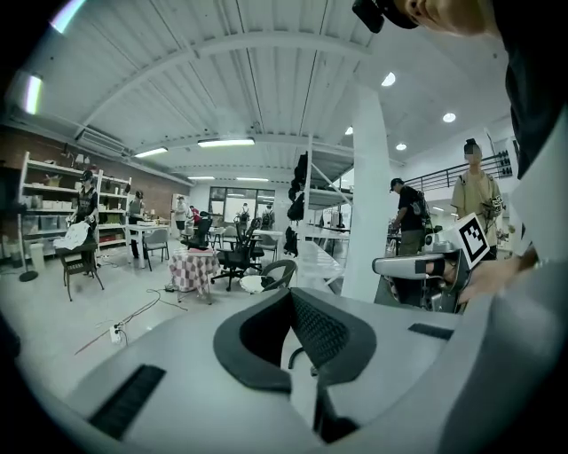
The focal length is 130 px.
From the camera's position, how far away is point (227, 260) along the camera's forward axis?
1822mm

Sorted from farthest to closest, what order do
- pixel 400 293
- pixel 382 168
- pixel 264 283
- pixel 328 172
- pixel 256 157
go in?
pixel 256 157 > pixel 328 172 > pixel 264 283 > pixel 382 168 > pixel 400 293

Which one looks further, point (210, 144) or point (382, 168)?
point (210, 144)

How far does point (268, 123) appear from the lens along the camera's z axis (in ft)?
7.060

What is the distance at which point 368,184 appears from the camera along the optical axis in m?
1.022

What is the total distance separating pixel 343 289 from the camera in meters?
1.216

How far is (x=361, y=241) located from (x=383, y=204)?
0.383 meters

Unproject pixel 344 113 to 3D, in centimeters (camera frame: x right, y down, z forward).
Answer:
(86.4, -166.5, 158.5)

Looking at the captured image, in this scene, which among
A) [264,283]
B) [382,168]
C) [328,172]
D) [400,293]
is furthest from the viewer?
[328,172]

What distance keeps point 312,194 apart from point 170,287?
2.247 metres

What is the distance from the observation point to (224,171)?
13.771 ft

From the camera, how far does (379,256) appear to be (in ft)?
3.397

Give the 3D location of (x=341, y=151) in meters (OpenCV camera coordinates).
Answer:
(0.545, -0.734, 1.204)

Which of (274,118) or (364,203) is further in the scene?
(274,118)

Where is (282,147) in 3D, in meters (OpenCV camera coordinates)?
(-0.105, -1.878, 3.040)

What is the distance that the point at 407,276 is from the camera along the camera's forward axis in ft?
0.456

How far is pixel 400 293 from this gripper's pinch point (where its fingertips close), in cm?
19.2

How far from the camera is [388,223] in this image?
101.9 centimetres

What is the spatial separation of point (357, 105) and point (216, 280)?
3064 mm

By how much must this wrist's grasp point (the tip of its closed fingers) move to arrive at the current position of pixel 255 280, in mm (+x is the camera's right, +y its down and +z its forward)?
(-354, 566, 1273)

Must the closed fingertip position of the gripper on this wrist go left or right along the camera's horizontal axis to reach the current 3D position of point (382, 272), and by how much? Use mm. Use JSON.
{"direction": "right", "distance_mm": 131}

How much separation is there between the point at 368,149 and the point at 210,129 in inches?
112.46

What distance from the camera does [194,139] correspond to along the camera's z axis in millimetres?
2388

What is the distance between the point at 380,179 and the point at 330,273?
1.049 meters

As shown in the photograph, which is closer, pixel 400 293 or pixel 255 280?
pixel 400 293

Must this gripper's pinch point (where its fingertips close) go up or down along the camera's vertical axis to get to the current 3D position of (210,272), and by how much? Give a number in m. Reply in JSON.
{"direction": "down", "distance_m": 0.510}

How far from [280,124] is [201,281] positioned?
2.784 meters
